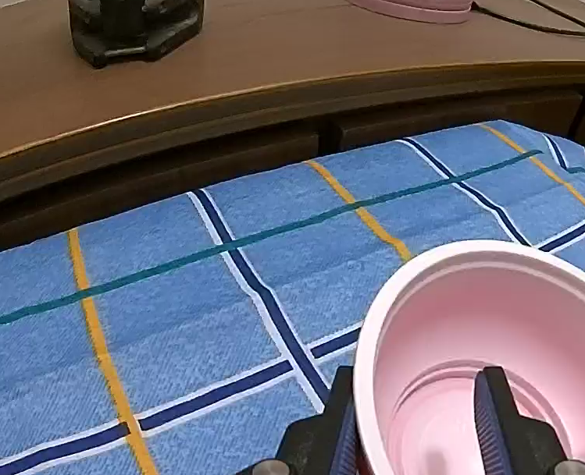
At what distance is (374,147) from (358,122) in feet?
0.106

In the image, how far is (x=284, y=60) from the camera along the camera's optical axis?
0.327 metres

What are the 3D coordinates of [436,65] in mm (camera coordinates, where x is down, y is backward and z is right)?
(-136, -344, 107)

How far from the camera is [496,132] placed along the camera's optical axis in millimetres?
359

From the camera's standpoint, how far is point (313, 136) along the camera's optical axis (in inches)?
13.28

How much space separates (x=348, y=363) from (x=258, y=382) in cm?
4.0

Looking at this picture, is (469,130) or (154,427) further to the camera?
(469,130)

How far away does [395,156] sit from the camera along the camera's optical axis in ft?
1.059

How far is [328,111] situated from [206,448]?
235 millimetres

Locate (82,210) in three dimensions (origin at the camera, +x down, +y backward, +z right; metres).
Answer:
(-0.017, -0.278, -0.133)

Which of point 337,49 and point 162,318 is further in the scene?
point 337,49

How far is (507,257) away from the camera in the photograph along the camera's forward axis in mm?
144

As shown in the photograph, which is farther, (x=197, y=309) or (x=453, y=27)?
(x=453, y=27)

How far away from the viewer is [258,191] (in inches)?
11.15

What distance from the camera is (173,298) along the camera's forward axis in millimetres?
223

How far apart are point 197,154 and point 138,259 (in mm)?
91

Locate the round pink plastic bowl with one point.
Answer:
[527,403]

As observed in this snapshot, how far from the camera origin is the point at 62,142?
24.9cm
